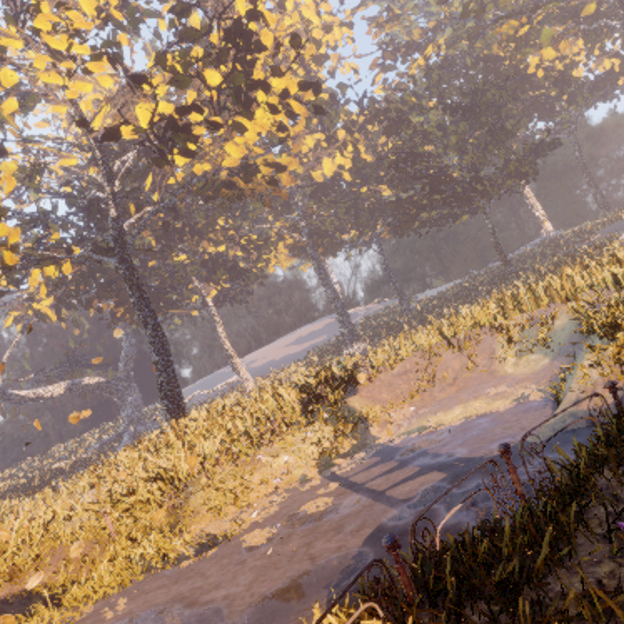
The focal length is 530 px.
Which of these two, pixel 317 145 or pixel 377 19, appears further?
pixel 377 19

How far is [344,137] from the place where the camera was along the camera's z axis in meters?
46.5

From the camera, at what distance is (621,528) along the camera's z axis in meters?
3.78

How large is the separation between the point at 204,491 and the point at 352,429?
15.3 feet

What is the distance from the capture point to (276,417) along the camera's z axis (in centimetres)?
1863

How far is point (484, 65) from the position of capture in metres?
49.4

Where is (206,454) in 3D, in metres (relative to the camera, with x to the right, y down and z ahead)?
(-3.08, 4.36, 16.51)

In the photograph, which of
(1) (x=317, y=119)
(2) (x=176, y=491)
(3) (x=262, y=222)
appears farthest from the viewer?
(3) (x=262, y=222)

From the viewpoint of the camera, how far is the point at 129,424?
60.2 m

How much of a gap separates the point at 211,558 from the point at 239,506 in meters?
3.56

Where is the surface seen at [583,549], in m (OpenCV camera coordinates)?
(2.26, 1.98, 4.04)

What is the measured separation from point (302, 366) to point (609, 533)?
171 ft

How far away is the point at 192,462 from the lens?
42.8 feet

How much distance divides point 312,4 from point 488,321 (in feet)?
122

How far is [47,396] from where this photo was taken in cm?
5782

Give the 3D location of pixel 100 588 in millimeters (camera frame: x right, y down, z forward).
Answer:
(-4505, 6064, 12060)

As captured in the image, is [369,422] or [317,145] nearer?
[369,422]

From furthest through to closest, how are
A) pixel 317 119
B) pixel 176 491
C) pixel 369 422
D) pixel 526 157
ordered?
pixel 317 119 → pixel 526 157 → pixel 369 422 → pixel 176 491

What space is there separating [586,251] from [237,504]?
30441 millimetres

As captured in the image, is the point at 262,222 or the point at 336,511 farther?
the point at 262,222

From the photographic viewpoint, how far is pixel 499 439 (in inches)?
433

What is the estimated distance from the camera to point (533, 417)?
11.6 m

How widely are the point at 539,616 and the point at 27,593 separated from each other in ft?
41.9
